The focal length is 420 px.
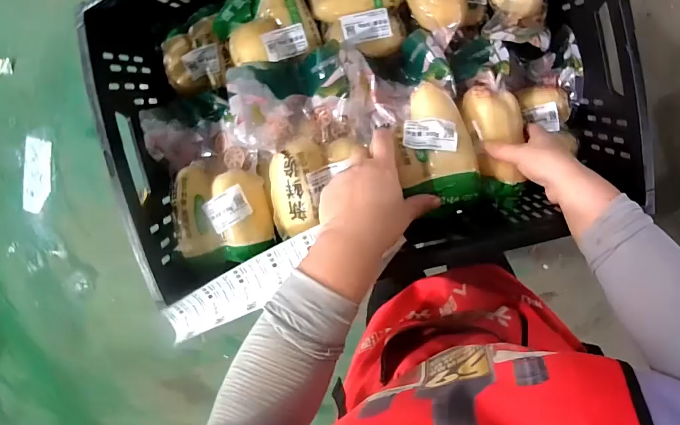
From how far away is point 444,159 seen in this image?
1.458ft

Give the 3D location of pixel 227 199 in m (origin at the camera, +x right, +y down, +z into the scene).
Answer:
(-0.133, -0.017, 0.483)

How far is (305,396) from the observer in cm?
32.2

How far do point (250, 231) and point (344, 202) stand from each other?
0.533ft

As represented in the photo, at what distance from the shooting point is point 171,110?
534mm

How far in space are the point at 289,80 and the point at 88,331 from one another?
143.9cm

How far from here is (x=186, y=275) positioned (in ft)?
1.660

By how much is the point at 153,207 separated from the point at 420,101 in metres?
0.344

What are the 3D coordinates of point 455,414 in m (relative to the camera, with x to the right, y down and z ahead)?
(0.065, 0.117, 0.214)

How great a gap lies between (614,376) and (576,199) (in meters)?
0.202

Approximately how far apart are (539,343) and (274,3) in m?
0.520

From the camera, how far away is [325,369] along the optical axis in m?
0.341

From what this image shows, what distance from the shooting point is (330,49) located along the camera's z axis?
45.5 centimetres

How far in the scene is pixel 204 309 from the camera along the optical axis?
0.444 metres

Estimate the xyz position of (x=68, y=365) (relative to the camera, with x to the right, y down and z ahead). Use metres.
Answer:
(-1.176, 0.596, 1.403)

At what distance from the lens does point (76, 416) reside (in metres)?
1.444

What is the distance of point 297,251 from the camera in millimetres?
433
